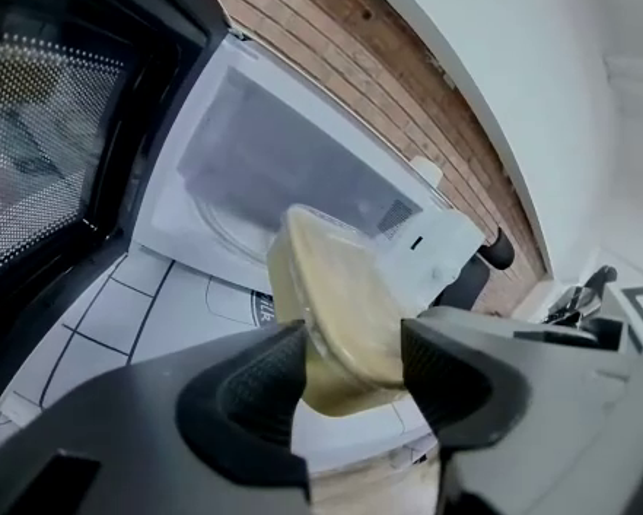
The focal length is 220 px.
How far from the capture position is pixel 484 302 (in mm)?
1570

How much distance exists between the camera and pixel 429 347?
0.247 feet

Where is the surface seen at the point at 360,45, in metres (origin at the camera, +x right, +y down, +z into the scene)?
(0.100, -0.603, 0.446)

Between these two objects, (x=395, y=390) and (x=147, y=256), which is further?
(x=147, y=256)

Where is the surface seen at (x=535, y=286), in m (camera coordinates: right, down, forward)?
(2.463, 0.467, 1.925)

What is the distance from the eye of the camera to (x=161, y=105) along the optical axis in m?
0.12

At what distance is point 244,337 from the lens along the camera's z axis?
7.6cm

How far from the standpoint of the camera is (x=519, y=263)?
143.3 centimetres

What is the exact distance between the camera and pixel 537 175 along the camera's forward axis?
739 mm

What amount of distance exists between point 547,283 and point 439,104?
2.67 metres

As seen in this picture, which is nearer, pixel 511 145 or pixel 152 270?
pixel 152 270

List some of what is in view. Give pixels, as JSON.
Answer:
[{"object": "food container", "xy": [333, 312]}]

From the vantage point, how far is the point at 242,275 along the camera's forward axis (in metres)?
0.27

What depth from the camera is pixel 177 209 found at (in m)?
0.25

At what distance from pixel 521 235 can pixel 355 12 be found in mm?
1676

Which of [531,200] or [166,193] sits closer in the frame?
[166,193]

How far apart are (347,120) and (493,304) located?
2202mm

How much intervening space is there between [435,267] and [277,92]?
0.30 metres
